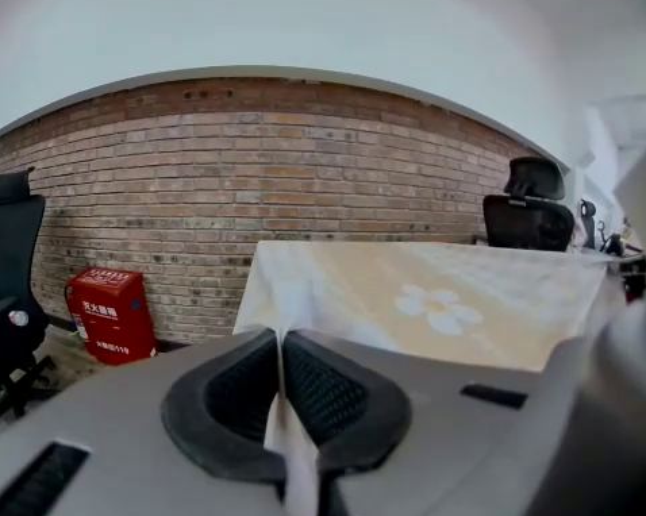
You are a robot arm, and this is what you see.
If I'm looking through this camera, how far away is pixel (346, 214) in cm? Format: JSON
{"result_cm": 97.1}
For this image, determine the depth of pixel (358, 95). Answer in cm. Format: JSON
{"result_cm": 79.2}
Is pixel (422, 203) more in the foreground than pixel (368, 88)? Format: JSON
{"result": false}
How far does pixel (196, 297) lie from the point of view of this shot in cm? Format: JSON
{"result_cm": 92.5}
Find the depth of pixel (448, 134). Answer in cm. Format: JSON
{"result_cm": 98.0}
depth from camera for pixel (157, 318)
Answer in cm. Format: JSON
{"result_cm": 90.8}
